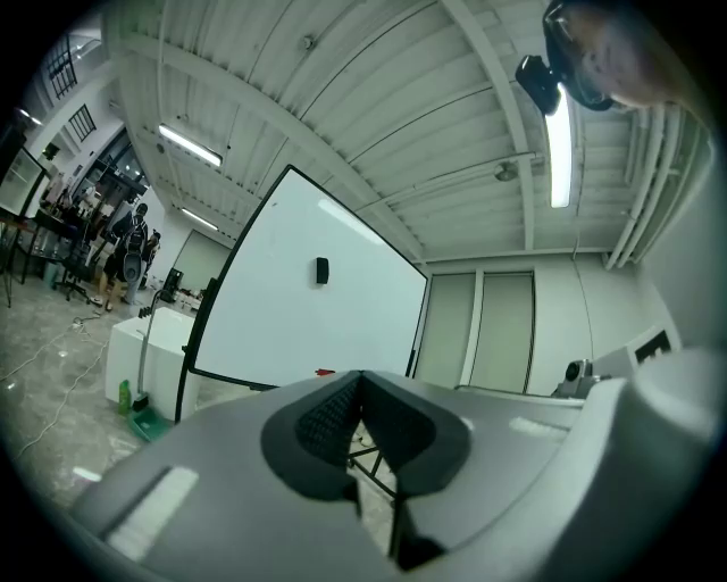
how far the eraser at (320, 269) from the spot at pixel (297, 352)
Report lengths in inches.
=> 12.4 inches
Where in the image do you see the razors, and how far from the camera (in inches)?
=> This photo doesn't show any razors.
